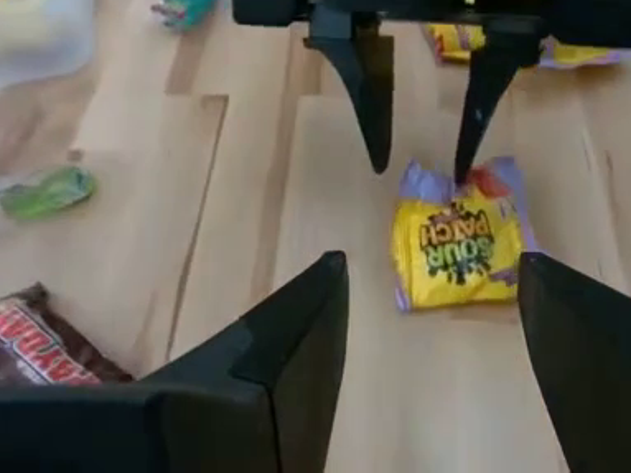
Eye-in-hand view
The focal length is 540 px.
best vertical move in the frame to get away from the bar at (x=12, y=341): up
In this shot, the vertical image direction of the green sweet at (x=20, y=193) with respect to the bar at (x=12, y=341) is up.
In the image, the sideways direction away from the green sweet at (x=20, y=193) for the gripper is right.
From the bar at (x=12, y=341), the jaws are off to the right as seen in the photo.
